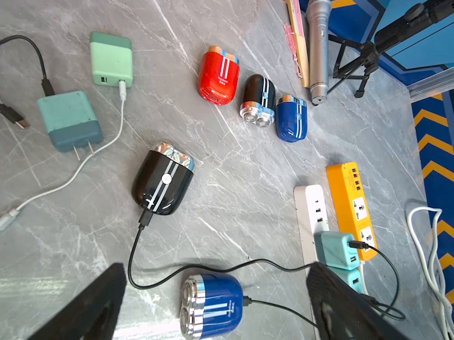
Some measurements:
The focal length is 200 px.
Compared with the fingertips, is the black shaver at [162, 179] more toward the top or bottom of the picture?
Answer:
top
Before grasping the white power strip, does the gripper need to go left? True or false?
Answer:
false
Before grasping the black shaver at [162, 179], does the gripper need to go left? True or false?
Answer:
true
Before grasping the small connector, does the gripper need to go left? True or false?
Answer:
true
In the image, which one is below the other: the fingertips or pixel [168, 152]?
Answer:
the fingertips
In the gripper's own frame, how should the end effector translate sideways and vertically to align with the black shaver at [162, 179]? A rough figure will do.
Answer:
left: 58 mm; down: 24 mm
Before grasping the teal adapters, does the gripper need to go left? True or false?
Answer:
false
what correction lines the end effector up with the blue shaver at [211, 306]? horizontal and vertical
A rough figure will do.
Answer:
left: 7 mm; down: 133 mm
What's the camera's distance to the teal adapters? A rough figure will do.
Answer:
270 mm
